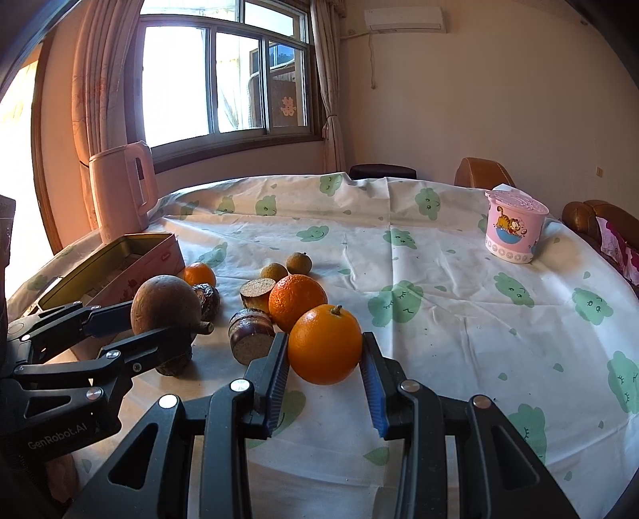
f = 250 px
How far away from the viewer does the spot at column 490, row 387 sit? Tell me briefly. Estimated at 0.4 feet.
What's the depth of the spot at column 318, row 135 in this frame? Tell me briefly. Roughly 6.9 feet from the viewpoint.
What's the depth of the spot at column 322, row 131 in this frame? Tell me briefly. Somewhere near 6.9 feet.
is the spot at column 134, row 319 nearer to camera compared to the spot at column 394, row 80 Yes.
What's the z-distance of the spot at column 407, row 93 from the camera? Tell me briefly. Somewhere near 5.8 feet.
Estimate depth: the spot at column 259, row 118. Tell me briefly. Somewhere near 5.3 feet.
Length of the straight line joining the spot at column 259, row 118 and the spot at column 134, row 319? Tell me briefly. Estimated: 6.6 feet.
